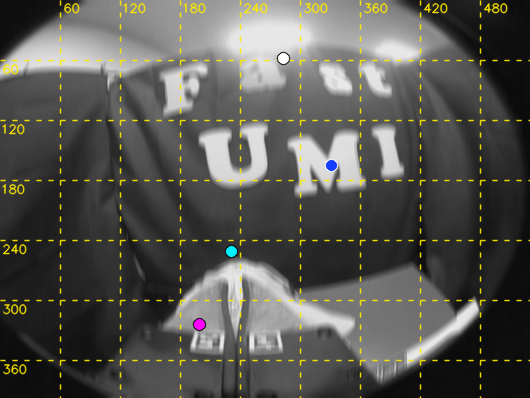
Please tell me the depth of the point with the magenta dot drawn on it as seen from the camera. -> 0.074 meters
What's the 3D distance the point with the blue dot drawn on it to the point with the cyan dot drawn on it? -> 0.692 meters
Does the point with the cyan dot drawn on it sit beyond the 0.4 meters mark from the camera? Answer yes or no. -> yes
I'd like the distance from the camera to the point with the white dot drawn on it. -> 0.778 meters
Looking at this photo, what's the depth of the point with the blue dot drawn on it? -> 0.891 meters
